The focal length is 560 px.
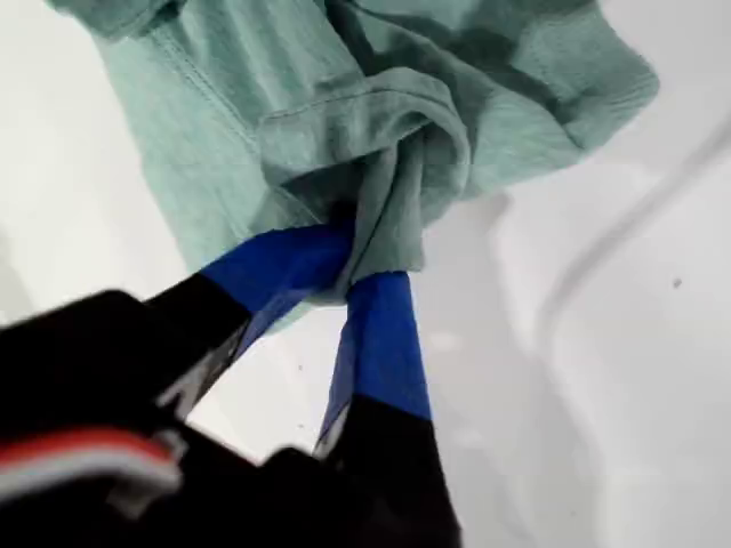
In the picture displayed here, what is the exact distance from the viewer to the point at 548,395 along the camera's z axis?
0.19 metres

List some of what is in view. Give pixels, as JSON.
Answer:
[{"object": "tshirt", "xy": [344, 103]}]
